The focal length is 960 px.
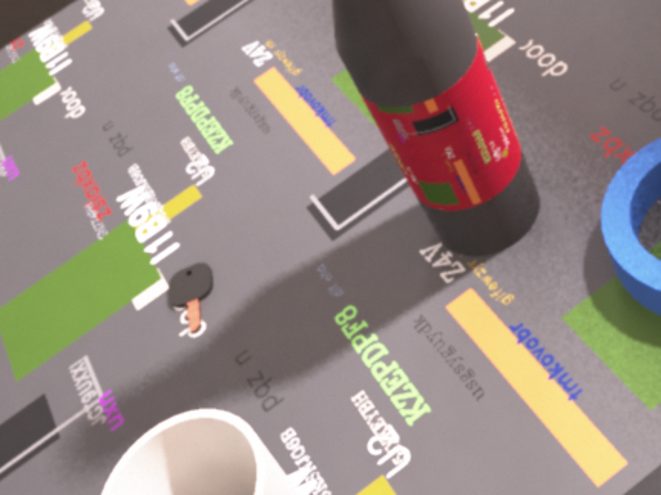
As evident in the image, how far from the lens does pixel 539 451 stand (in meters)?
0.422

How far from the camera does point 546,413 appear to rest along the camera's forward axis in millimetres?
432

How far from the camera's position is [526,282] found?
478 millimetres

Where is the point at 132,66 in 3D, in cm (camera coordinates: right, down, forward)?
(-14.8, -13.7, 74.5)

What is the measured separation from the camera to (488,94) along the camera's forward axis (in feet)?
1.426

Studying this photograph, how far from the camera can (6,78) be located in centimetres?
80.7

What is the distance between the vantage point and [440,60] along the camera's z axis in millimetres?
404

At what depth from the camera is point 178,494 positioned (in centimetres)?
41.0

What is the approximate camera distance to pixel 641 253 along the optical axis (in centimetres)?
43.1

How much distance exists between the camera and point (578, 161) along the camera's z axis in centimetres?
51.1
